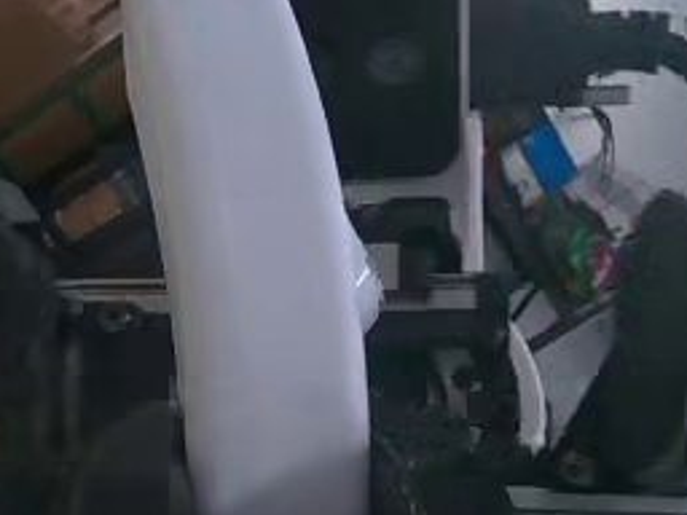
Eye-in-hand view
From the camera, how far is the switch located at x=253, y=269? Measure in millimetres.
84 millimetres.
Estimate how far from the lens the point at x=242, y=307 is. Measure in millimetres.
83 millimetres.
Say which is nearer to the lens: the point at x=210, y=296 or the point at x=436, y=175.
The point at x=210, y=296.
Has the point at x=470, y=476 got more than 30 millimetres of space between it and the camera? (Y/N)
Y.
